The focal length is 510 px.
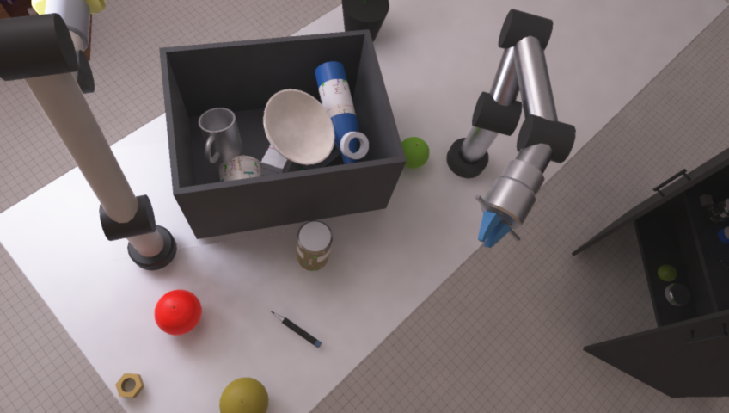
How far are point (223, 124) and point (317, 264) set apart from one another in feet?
1.105

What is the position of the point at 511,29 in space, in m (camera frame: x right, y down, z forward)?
(0.264, -0.317, 0.906)

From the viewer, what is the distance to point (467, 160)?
3.685ft

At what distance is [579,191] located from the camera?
211.0 centimetres

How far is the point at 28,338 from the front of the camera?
1626 millimetres

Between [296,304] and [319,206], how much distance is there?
0.199 m

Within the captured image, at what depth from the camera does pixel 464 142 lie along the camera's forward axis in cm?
110.2

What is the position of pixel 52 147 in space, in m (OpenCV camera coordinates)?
(-1.168, -0.220, 1.888)

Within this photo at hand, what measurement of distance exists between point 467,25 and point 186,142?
2.593ft

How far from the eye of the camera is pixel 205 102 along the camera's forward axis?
3.581ft

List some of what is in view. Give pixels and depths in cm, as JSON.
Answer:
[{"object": "can", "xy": [314, 245], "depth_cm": 92.3}, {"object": "mug", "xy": [223, 139], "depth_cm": 95.4}, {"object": "bowl", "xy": [298, 126], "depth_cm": 97.5}]

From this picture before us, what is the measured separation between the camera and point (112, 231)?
814mm

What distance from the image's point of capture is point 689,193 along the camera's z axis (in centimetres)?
180.9

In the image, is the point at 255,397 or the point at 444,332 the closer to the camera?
the point at 255,397

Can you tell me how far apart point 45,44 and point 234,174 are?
46.8cm

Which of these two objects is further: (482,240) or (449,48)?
(449,48)

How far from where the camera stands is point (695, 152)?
226.8 cm

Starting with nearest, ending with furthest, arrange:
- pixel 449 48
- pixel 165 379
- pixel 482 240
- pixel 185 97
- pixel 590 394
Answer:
pixel 482 240, pixel 165 379, pixel 185 97, pixel 449 48, pixel 590 394
